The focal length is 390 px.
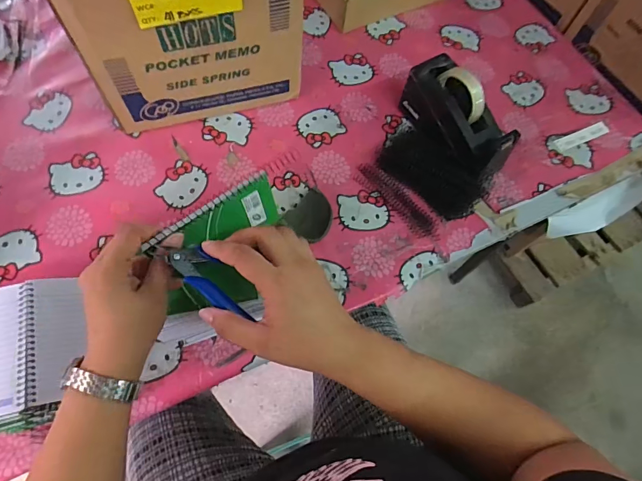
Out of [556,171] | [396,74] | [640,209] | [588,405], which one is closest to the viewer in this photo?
[556,171]

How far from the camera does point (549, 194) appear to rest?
640 millimetres

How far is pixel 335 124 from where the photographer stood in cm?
68.6

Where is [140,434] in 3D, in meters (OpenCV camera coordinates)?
(-0.248, 0.266, 0.538)

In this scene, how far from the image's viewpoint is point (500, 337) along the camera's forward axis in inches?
49.15

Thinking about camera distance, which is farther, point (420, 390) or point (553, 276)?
point (553, 276)

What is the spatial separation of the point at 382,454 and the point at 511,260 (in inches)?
45.23

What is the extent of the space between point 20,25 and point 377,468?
0.936 m

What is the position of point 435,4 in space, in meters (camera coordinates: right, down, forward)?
(0.233, -0.481, 0.799)

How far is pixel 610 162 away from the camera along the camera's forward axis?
67.3 centimetres

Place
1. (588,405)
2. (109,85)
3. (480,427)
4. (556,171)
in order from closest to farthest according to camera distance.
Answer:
(480,427) < (109,85) < (556,171) < (588,405)

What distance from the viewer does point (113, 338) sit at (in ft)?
1.045

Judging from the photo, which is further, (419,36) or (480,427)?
(419,36)

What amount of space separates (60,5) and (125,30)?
0.071 metres

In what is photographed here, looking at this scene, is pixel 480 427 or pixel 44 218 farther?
pixel 44 218

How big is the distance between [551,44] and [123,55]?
781 mm

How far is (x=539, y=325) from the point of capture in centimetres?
130.0

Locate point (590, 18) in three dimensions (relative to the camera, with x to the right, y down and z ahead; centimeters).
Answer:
(50.8, -42.0, 74.0)

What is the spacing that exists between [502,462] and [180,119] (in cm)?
64.9

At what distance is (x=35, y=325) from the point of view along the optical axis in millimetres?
413

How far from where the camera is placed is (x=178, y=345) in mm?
527

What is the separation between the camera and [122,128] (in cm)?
64.6

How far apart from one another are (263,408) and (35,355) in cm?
84.1
